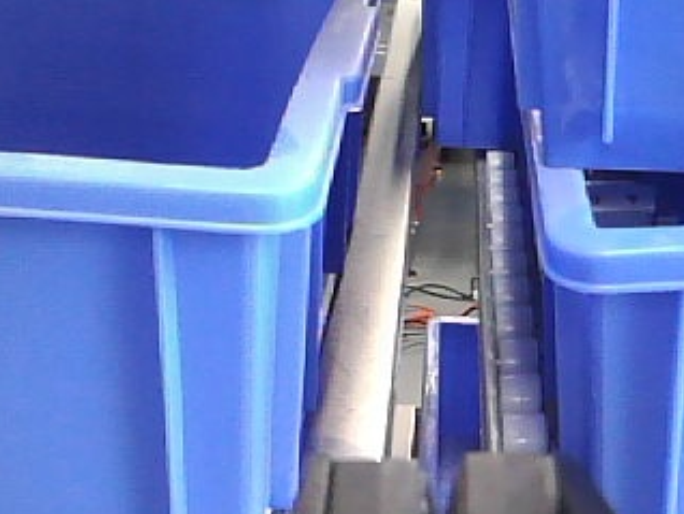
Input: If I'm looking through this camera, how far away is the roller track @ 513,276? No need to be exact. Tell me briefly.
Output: The depth is 66 cm.
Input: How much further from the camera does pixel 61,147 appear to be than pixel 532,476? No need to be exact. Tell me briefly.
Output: It's 56 cm deeper.
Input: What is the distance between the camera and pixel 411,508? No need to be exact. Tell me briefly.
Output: Maybe 10 cm.
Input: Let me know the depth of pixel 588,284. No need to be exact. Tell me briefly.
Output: 33 cm, roughly.
